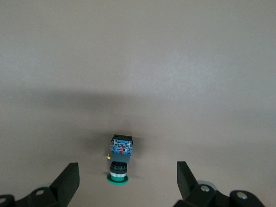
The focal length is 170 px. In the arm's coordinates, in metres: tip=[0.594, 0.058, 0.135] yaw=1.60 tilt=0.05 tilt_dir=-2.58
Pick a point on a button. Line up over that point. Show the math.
Button: pixel (120, 160)
Where the gripper would land: (134, 132)
Offset right in the image ≈ -0.021 m
Offset up in the image ≈ -0.041 m
Image right, in the arm's axes = (cos(yaw), sin(yaw)) = (cos(1.60), sin(1.60)) = (-0.029, 1.000)
Image up, in the arm's axes = (-sin(yaw), cos(yaw)) = (-1.000, -0.029)
Move = offset right × image right + offset up × image up = -0.021 × (-0.029, 1.000) + (-0.041) × (-1.000, -0.029) = (0.042, -0.020) m
Target = tip + move = (0.594, 0.058) + (0.042, -0.020) = (0.636, 0.038) m
Distance to move = √(0.042² + (-0.020)²) = 0.047 m
Lined up before moving (within 0.02 m)? 0.047 ≥ 0.02, so no
